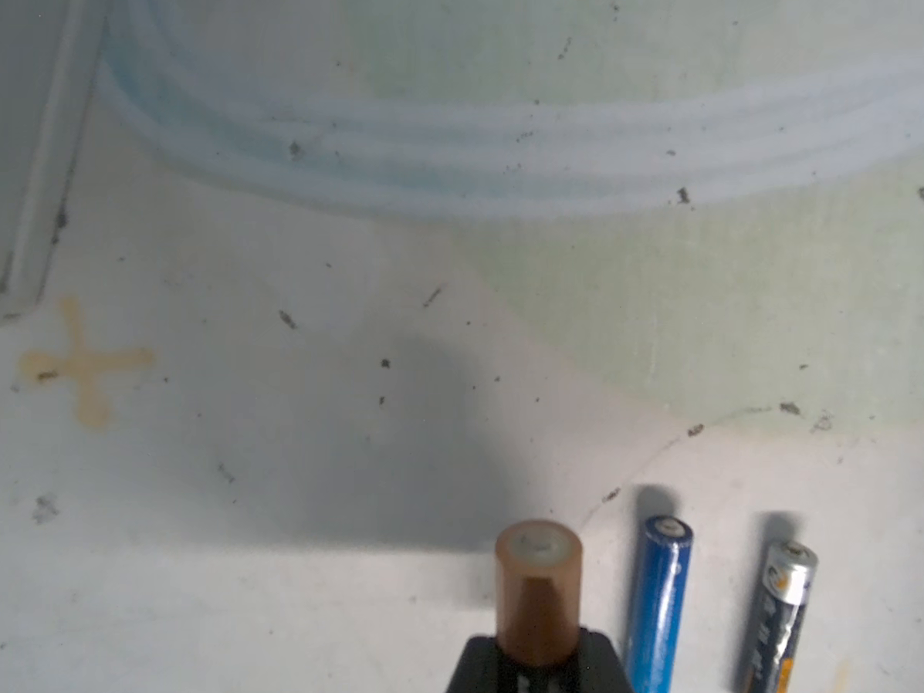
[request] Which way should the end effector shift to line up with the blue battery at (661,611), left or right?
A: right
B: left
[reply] A
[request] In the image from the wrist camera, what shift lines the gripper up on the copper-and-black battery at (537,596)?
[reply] 0.0 in to the left / 0.7 in up
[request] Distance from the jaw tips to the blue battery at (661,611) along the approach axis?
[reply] 0.5 in
